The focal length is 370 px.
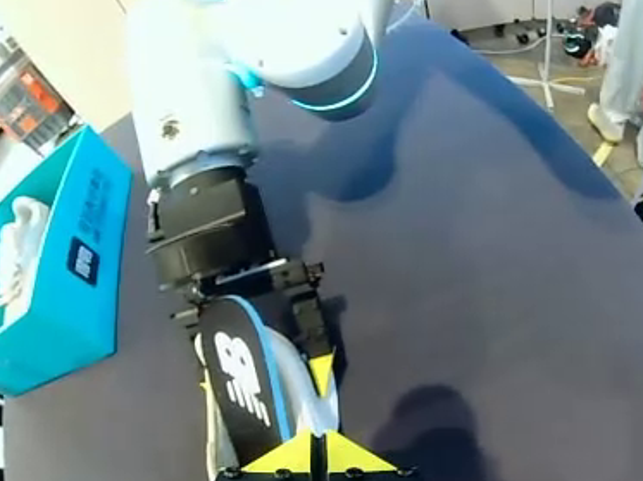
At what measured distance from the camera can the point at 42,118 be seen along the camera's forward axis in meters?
2.965

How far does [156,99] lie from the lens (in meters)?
0.246

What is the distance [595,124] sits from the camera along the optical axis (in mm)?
1310

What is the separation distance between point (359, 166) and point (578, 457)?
390 millimetres

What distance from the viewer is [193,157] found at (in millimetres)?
247

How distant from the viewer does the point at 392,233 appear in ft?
1.229

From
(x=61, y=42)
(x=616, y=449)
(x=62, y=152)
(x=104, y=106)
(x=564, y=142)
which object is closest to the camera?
(x=616, y=449)

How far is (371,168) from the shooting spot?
435mm

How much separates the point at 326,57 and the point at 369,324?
23.1 cm

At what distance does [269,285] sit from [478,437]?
206 millimetres

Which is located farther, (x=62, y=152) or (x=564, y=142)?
(x=62, y=152)

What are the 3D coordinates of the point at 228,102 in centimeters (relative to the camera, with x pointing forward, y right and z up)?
(26.0, -7.0, 10.7)

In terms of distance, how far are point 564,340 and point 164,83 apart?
39.3cm

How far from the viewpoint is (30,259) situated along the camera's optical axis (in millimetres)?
459

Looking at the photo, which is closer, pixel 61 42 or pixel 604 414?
pixel 604 414

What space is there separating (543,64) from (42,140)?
4655 millimetres

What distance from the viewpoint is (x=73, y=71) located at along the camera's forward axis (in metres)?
1.770

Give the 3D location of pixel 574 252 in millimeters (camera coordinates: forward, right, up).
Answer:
(302, 253, -3)

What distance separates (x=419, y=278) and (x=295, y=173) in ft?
0.719

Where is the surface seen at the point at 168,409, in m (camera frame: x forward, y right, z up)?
(0.332, -0.164, -0.174)

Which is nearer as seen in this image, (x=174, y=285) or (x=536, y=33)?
(x=174, y=285)

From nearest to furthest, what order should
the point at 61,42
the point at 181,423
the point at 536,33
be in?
1. the point at 181,423
2. the point at 61,42
3. the point at 536,33

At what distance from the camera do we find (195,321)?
0.281 m
